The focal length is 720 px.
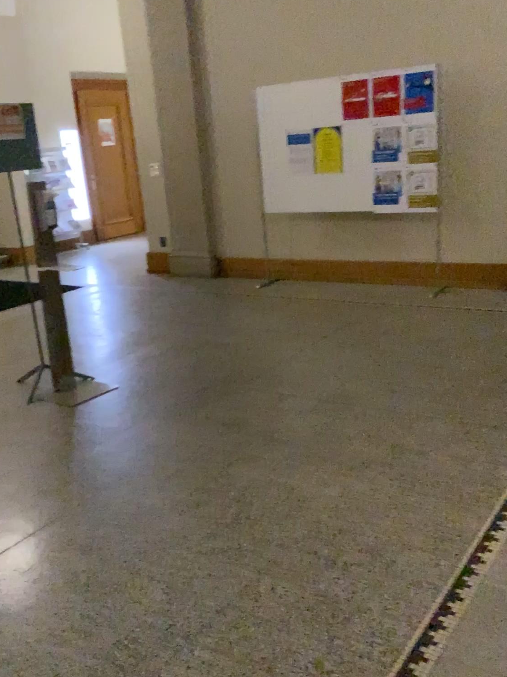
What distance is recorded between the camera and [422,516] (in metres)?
2.90

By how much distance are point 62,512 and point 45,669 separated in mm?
999

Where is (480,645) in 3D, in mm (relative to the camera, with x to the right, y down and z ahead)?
(670, 907, 2155)

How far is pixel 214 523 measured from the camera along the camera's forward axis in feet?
9.77

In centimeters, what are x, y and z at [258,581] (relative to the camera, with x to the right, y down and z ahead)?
(2, 85, 256)

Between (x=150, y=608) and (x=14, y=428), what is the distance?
204 centimetres

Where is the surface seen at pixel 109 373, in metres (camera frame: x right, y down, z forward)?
(-0.99, 0.24, 4.98)

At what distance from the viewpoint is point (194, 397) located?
4.43 m

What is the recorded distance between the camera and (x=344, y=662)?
2.13 meters

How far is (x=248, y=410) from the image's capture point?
13.6ft

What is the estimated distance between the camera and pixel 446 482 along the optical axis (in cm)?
314

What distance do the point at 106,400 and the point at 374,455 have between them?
1.81 meters

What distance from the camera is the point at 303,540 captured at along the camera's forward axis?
110 inches

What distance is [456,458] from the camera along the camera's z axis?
3350mm

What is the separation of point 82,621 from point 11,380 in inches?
113

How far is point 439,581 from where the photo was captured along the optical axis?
8.13ft
